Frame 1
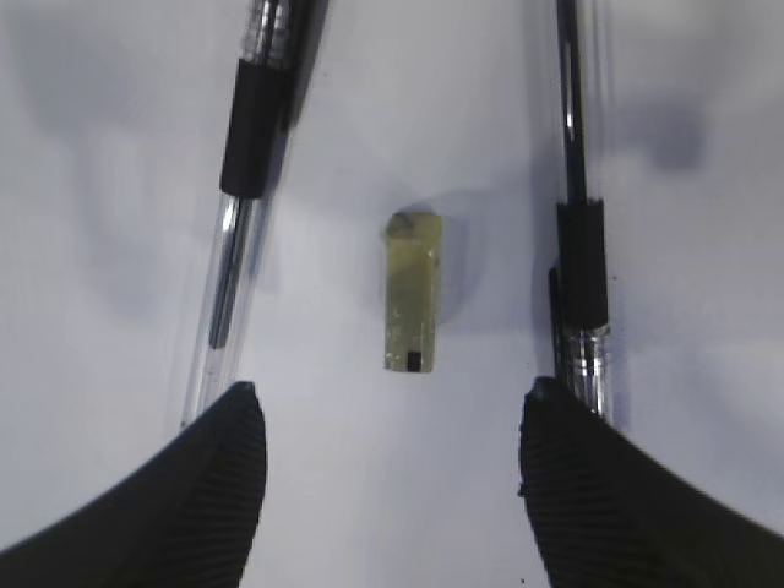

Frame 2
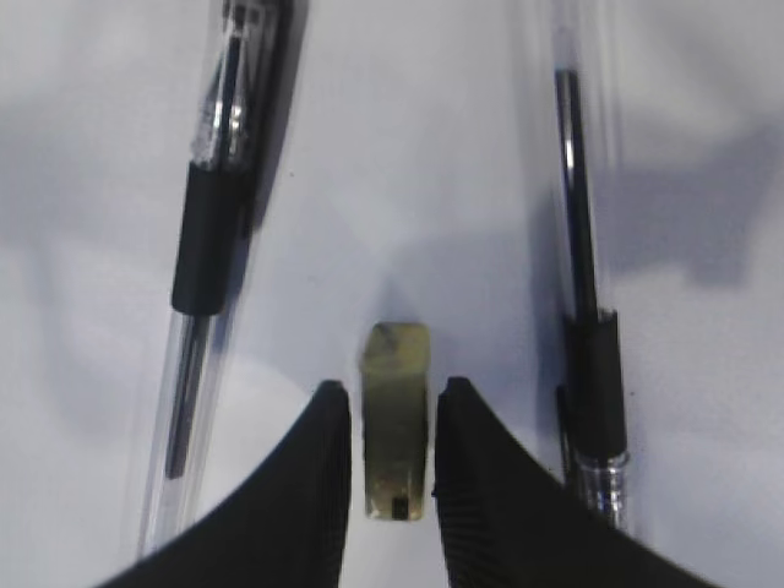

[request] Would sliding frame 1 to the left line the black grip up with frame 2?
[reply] Yes.
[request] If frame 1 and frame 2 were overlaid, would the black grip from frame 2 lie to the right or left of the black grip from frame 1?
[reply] Left.
